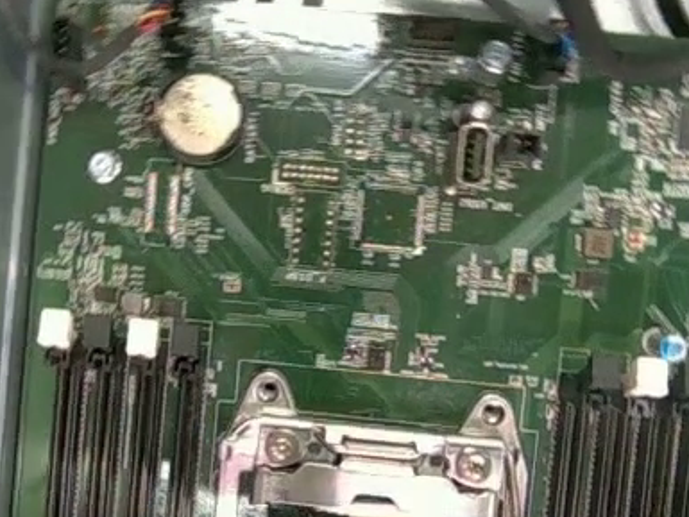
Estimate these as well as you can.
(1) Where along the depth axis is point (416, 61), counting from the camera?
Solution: 18.2 centimeters
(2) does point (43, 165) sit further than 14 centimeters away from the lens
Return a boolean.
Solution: True
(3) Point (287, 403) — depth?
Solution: 17.8 centimeters
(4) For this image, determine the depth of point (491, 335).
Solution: 18.2 centimeters
